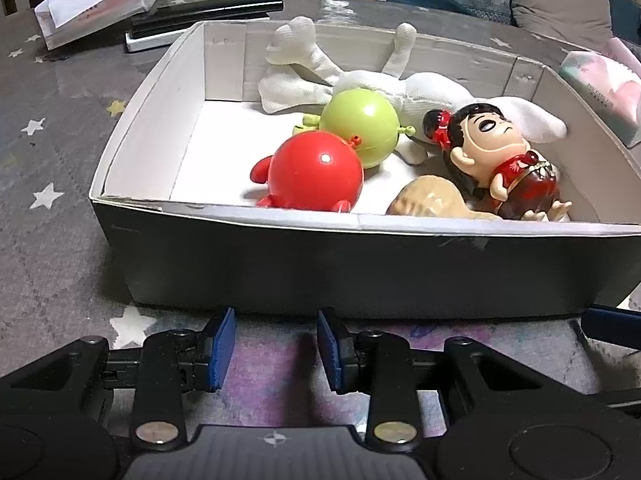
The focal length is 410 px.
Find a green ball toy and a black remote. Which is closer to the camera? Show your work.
Green ball toy: pixel (359, 120), depth ~ 22.6 cm
Black remote: pixel (209, 11), depth ~ 39.0 cm
Comparison: 22.6 < 39.0
Closer to the camera: green ball toy
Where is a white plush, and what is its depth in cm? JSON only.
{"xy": [417, 90], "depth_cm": 26.1}
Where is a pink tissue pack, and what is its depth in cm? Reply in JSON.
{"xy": [614, 96], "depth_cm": 30.8}
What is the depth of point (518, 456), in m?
0.047
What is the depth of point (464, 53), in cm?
27.2
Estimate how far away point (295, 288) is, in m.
0.166
